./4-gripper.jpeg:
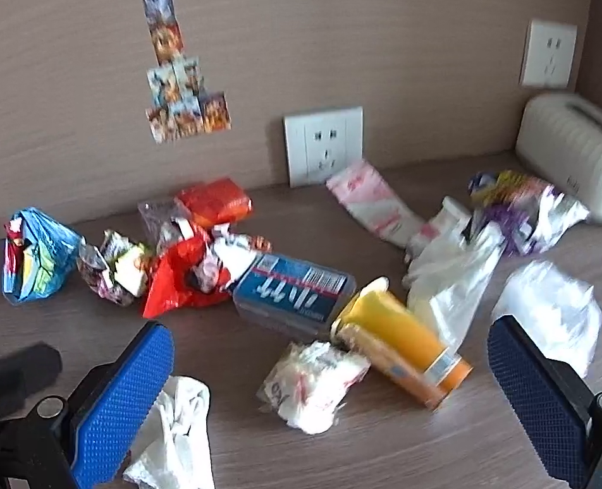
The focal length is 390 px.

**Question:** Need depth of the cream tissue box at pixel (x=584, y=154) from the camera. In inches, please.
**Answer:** approximately 13 inches

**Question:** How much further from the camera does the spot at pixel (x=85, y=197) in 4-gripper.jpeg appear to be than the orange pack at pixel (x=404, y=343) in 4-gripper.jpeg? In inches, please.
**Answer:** approximately 7 inches

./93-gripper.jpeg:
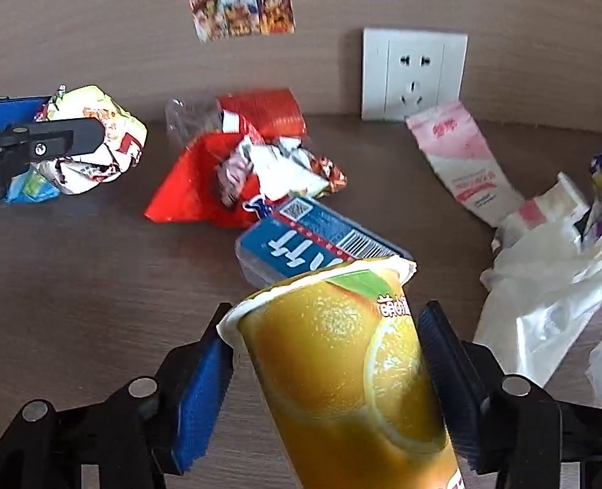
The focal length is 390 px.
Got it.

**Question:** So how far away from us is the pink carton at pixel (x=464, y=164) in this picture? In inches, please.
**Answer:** approximately 10 inches

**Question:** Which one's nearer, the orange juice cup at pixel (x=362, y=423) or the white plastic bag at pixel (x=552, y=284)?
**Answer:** the orange juice cup

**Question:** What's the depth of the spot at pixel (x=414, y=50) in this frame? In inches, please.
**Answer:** approximately 11 inches

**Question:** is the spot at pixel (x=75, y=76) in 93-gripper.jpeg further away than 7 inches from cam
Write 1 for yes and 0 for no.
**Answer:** 1

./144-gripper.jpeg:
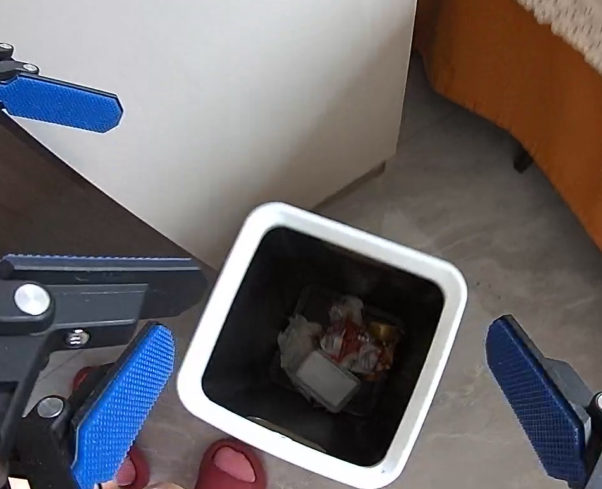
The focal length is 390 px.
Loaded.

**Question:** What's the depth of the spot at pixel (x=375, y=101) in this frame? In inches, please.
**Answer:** approximately 16 inches

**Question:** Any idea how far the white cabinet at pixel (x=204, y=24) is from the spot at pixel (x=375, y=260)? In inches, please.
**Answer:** approximately 9 inches

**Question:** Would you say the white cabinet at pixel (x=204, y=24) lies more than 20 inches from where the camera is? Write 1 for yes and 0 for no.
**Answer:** 0

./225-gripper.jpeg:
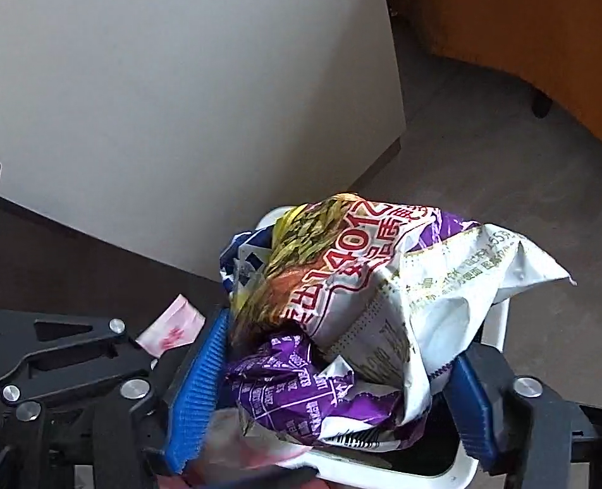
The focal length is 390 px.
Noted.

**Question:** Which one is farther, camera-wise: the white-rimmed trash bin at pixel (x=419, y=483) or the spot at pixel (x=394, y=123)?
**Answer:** the spot at pixel (x=394, y=123)

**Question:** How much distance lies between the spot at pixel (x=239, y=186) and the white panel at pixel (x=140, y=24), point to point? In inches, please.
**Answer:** approximately 8 inches

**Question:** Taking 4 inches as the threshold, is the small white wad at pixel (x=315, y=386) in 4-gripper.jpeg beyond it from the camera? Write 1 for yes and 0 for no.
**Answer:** 1

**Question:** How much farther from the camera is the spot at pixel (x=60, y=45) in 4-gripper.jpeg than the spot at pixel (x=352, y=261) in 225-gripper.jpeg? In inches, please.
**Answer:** 8 inches

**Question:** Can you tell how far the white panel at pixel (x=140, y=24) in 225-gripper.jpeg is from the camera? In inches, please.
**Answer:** approximately 7 inches

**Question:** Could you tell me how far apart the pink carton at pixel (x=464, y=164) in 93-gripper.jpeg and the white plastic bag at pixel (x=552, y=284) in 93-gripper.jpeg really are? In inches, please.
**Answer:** approximately 5 inches

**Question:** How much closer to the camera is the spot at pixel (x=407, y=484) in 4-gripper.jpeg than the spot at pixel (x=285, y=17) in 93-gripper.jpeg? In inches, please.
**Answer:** 3 inches

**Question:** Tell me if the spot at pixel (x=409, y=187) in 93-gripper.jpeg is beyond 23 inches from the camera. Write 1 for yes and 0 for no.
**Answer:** 0

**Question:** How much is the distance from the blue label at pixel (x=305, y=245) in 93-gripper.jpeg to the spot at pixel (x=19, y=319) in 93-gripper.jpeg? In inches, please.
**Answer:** approximately 8 inches

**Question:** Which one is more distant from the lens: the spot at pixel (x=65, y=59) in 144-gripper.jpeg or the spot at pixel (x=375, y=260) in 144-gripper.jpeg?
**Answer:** the spot at pixel (x=375, y=260) in 144-gripper.jpeg

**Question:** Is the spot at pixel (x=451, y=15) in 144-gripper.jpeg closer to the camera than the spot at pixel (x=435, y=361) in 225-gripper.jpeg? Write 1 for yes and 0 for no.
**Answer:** 0

